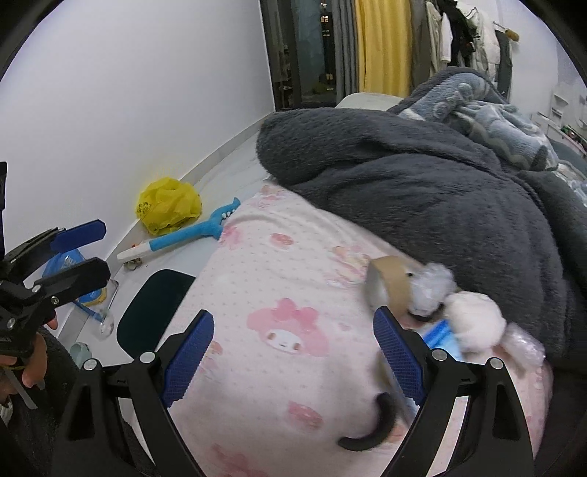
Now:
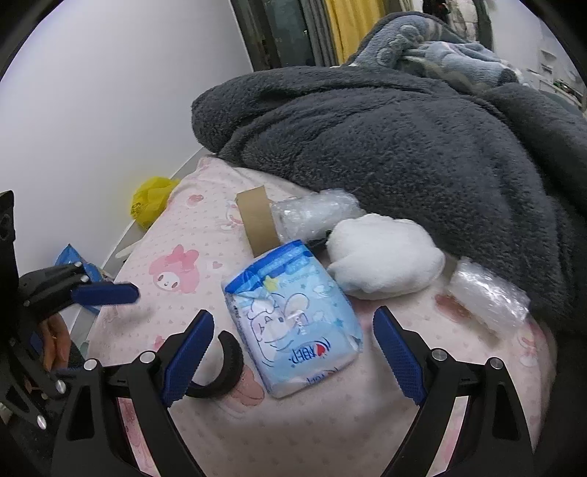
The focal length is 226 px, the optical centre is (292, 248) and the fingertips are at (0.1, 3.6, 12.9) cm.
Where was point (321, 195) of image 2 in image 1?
[433, 271]
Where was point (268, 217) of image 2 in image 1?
[407, 291]
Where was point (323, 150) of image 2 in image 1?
[432, 227]
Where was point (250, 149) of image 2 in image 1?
[347, 198]
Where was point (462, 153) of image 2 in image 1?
[523, 249]
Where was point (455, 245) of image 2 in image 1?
[508, 313]
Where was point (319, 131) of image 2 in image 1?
[426, 205]
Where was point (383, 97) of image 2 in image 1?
[469, 178]
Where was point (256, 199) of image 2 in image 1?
[395, 270]
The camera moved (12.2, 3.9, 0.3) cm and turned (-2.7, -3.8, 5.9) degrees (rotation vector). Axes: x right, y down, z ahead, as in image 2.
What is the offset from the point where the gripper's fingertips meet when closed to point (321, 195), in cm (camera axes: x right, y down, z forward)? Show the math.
In image 1: (433, 271)
Lens distortion: too large to triangulate
Estimated depth ≈ 16.7 cm
Right of the camera = (x − centre x) × depth / focal length = (321 − 292) × 16.7 / 226 = 2.1 cm
Down from the camera = (y − centre y) × depth / focal length = (195 − 248) × 16.7 / 226 = -3.9 cm
From the fingertips = (right, down, depth) − fingertips = (2.1, -3.9, 16.7) − (0.1, 3.6, 12.9) = (2.0, -7.5, 3.8) cm
Is that point where the fingertips would close? no
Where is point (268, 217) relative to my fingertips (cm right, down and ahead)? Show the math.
In image 1: (407, 291)
Lens distortion: too large to triangulate
Estimated depth ≈ 15.4 cm
Right of the camera = (x − centre x) × depth / focal length = (268 − 292) × 15.4 / 226 = -1.6 cm
Down from the camera = (y − centre y) × depth / focal length = (217 − 248) × 15.4 / 226 = -2.1 cm
From the fingertips = (right, down, depth) − fingertips = (-1.6, -2.1, 15.4) − (0.1, 3.6, 12.9) = (-1.7, -5.7, 2.5) cm
Is that point where the fingertips would close? no
